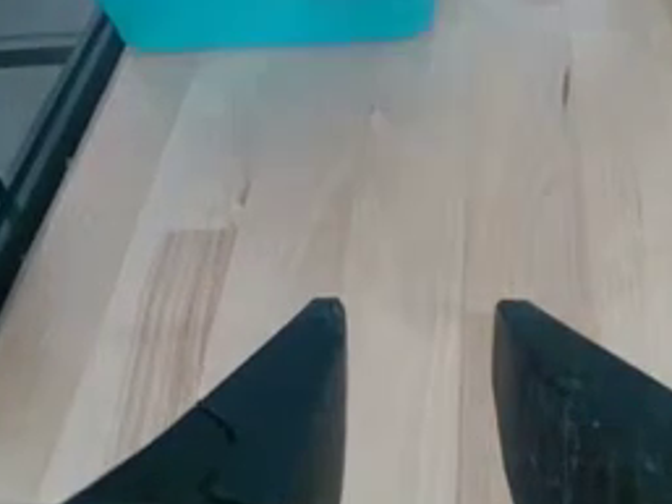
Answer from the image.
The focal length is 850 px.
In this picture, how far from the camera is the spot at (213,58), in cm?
43.8

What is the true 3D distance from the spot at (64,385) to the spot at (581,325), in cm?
18.9

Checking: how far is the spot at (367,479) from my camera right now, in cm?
27.3

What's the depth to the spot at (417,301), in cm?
31.5

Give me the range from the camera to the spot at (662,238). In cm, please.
31.4

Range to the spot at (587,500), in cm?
7.6

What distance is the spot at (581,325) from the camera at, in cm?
29.7

